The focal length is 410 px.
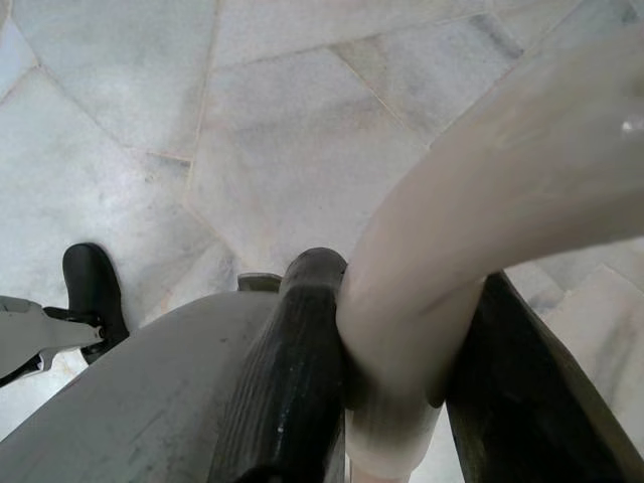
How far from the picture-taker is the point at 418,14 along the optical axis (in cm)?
61.2

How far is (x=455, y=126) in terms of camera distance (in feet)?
0.241

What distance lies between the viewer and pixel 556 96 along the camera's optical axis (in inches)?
2.49

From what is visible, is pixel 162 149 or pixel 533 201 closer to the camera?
pixel 533 201

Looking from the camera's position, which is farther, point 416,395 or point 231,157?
point 231,157

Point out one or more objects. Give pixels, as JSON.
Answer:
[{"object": "thick curved beige handle", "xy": [482, 230]}]

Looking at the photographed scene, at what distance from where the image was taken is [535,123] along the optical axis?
6.3 centimetres

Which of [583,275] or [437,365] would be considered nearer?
[437,365]

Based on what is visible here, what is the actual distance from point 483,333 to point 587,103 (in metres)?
0.038

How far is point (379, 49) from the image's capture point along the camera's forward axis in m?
0.613

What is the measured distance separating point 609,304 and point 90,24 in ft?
2.943

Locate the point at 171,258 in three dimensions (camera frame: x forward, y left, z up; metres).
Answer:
(0.624, 0.230, -0.040)

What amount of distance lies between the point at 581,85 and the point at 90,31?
69.7 cm

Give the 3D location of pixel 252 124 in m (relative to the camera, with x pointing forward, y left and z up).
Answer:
(0.611, 0.104, 0.161)

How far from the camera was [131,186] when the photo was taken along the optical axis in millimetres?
612

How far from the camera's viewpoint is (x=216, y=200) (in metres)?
0.619

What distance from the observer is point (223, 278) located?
2.068 feet
